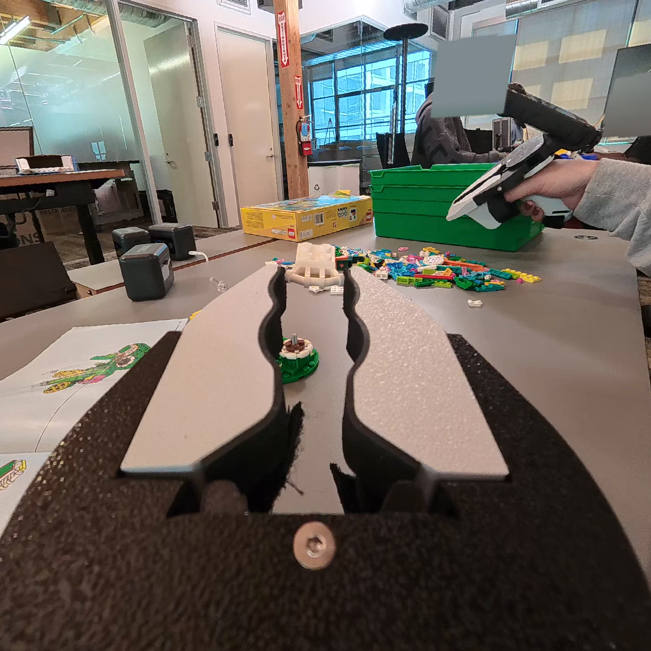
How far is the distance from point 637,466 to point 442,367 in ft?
0.633

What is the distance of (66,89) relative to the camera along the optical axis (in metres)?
3.041

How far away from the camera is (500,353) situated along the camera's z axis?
31.3cm

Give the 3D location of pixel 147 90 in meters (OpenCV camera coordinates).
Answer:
(-2.038, -2.683, 3.780)

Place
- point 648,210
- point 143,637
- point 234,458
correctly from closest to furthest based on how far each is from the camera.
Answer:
point 143,637, point 234,458, point 648,210

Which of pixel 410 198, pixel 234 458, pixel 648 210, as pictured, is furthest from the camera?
pixel 410 198

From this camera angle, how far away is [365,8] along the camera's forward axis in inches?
159.53

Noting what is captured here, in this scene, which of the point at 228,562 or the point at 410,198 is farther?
the point at 410,198

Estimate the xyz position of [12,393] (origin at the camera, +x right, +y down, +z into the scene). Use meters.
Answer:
(-0.238, 0.050, 0.267)

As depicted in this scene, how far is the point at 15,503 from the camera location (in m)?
0.184

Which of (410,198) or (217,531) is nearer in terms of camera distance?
(217,531)

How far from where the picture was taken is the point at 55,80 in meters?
2.959

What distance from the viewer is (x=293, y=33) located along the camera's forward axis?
3265 mm

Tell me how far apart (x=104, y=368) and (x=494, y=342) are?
34.1cm

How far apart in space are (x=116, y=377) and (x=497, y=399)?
297 millimetres

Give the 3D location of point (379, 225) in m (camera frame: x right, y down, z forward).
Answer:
(0.108, -0.205, 0.716)

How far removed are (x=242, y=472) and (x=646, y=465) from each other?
0.234m

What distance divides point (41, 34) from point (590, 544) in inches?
177.31

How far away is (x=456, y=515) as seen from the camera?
0.201 ft

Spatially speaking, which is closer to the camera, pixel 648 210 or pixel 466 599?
pixel 466 599

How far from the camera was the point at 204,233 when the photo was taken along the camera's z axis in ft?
14.760

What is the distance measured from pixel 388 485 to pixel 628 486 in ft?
0.624

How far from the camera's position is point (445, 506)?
0.065 meters
